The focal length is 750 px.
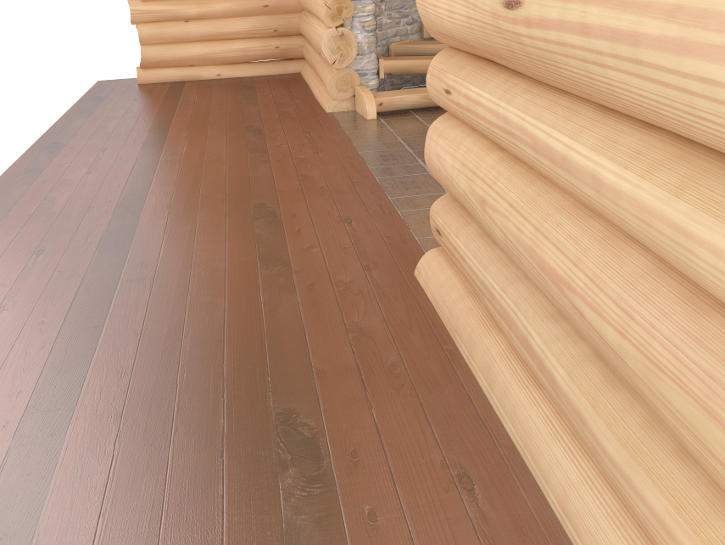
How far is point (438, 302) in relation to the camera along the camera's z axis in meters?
3.63

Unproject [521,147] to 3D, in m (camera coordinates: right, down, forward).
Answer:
(0.54, -0.42, 2.53)

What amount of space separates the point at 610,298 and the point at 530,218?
583mm

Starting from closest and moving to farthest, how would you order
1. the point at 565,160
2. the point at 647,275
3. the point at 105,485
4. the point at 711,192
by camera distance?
the point at 711,192 < the point at 647,275 < the point at 565,160 < the point at 105,485

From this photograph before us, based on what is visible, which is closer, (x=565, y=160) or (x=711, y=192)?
(x=711, y=192)

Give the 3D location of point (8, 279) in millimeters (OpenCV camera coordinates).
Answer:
(-2010, 41, 4265)

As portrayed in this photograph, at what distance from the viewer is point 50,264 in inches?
175

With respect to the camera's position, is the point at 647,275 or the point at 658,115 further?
the point at 647,275

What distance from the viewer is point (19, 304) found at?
3951 millimetres

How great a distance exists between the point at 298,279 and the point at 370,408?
1313mm

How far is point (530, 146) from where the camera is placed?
2.44m

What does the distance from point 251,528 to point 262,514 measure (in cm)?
7

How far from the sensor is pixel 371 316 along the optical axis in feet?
11.9

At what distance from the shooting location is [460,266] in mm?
3466

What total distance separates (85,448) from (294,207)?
2733mm

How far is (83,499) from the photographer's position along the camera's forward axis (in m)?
2.50

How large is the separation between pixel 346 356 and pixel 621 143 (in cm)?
168

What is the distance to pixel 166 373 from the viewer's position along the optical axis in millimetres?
3228

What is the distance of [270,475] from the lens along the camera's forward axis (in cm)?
257

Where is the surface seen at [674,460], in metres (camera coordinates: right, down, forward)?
(0.77, 0.46, 1.87)

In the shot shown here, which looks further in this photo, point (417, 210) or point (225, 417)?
point (417, 210)

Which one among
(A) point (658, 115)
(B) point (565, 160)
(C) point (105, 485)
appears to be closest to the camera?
(A) point (658, 115)

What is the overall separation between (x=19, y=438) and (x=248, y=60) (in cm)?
875
